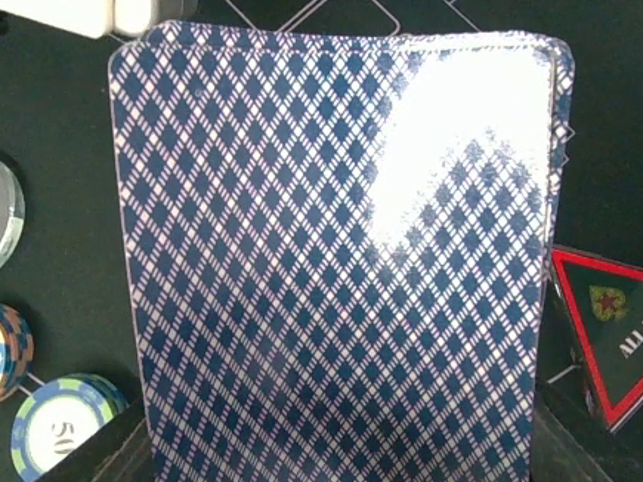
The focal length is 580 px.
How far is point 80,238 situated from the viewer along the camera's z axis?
0.239 metres

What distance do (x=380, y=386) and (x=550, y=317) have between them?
6.07 inches

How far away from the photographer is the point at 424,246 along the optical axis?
0.228ft

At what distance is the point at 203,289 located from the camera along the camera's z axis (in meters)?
0.073

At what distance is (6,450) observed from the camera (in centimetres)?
22.8

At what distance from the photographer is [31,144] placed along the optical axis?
0.817 feet

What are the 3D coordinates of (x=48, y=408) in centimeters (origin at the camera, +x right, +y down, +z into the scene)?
(-9.8, 6.0, 21.1)

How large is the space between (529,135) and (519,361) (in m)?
0.028

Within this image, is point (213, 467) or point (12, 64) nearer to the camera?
point (213, 467)

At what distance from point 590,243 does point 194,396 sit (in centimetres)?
17.8

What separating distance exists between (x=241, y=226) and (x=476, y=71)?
0.033 metres

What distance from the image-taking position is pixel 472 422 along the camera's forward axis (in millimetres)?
74

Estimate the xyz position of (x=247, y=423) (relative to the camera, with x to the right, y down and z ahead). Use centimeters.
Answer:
(-1.0, 2.4, 7.6)

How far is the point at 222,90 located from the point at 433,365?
4.2 cm

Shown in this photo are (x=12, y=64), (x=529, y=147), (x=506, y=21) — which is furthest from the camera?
(x=12, y=64)

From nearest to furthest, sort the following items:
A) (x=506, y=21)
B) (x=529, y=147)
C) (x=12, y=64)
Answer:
(x=529, y=147) → (x=506, y=21) → (x=12, y=64)

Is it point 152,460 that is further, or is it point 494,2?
point 494,2

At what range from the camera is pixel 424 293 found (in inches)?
2.79

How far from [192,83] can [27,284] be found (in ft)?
0.666

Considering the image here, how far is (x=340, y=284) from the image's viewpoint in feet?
0.234

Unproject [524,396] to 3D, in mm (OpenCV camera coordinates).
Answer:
(26, 20, 74)

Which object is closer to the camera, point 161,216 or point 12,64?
point 161,216

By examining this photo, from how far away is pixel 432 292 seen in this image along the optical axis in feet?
0.233
